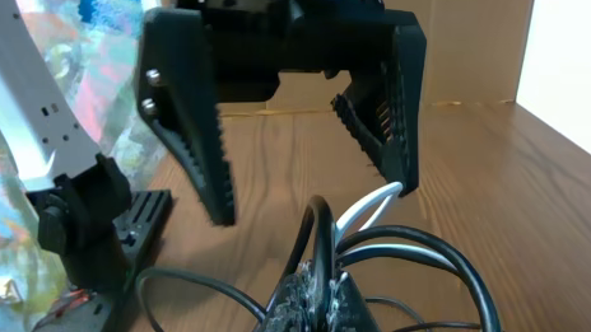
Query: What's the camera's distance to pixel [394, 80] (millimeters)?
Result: Close to 197 millimeters.
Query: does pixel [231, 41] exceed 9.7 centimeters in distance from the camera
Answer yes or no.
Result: Yes.
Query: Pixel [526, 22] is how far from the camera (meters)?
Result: Looks like 0.880 meters.
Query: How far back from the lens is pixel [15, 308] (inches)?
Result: Looks like 51.7 inches.
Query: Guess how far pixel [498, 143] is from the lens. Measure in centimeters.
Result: That's 79.1 centimeters.
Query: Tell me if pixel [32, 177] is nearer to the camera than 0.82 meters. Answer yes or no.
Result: Yes.
